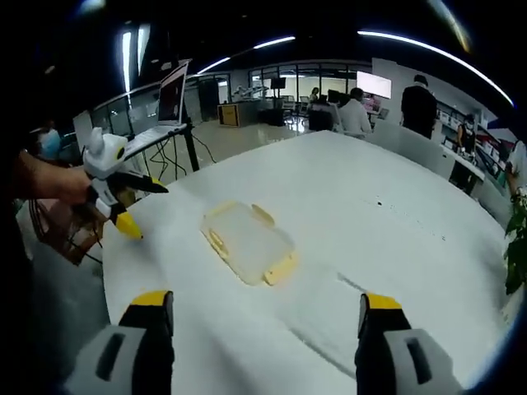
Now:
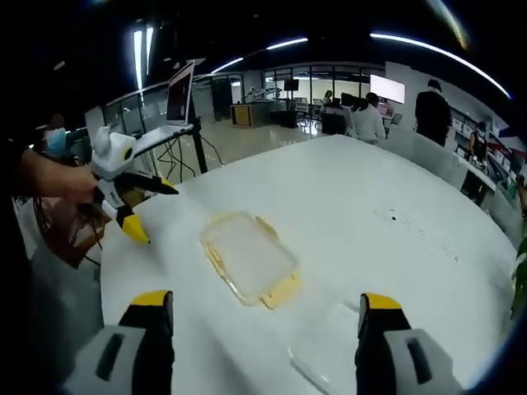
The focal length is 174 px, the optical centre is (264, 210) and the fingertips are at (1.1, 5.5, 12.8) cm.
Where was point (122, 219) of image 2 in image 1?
[115, 216]
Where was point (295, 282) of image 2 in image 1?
[292, 261]
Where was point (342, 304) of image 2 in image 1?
[338, 279]
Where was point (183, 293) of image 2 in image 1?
[185, 283]
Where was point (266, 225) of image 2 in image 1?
[263, 212]
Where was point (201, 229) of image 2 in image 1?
[199, 220]
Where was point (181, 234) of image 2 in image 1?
[179, 227]
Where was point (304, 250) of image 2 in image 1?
[298, 234]
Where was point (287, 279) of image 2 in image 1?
[285, 259]
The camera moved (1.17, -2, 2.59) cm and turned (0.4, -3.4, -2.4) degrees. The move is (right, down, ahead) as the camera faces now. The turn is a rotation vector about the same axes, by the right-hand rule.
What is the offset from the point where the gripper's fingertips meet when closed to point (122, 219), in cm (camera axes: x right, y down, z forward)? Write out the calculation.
Same point in image 1: (115, 216)
Lens distortion: too large to triangulate
Depth ≈ 19.2 cm
Right of the camera ≈ -21.0 cm
Down from the camera ≈ 1.2 cm
From the fingertips = (right, down, depth) − fingertips = (-21.0, 1.2, 19.2) − (1.1, 5.5, 12.8) = (-22.1, -4.3, 6.4) cm
Would the fingertips close on that exact spot? no
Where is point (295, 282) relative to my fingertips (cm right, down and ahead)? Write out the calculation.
Same point in image 1: (292, 261)
Lens distortion: too large to triangulate
Depth ≈ 22.5 cm
Right of the camera ≈ 4.2 cm
Down from the camera ≈ 10.0 cm
From the fingertips = (right, down, depth) − fingertips = (4.2, 10.0, 22.5) − (1.1, 5.5, 12.8) = (3.1, 4.5, 9.7) cm
Would the fingertips close on that exact spot? no
